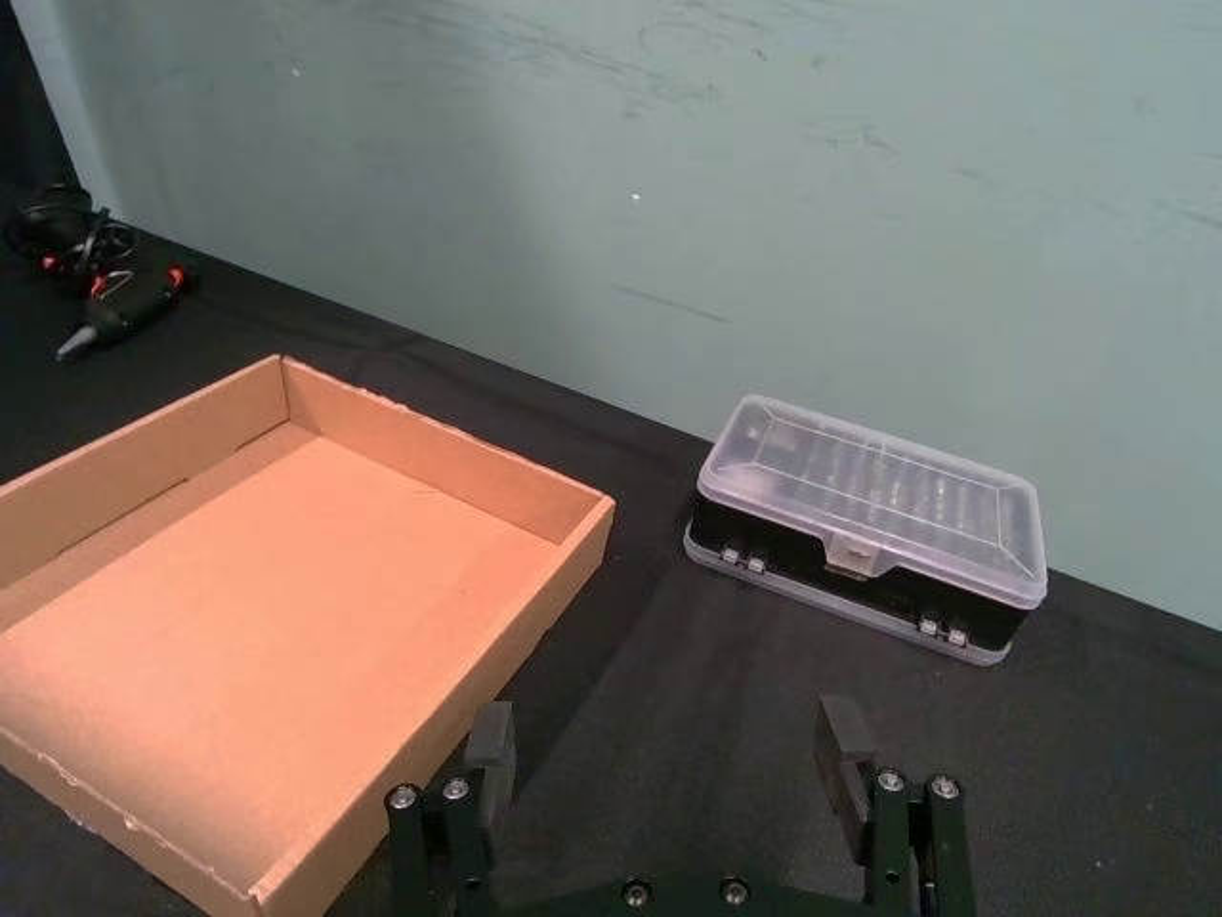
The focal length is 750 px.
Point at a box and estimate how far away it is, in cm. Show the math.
Location: (273, 587)
Edge pixels: (73, 817), (395, 404)
Size in the image = √((395 - 73)² + (817 - 404)²) = 524 px
True size ≈ 20.8 cm
Distance from the camera = focal length × true size / size in the image = 750 × 20.8 / 524 = 29.8 cm
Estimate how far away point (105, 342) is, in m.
0.441
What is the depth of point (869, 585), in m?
0.339
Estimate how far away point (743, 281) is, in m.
0.670
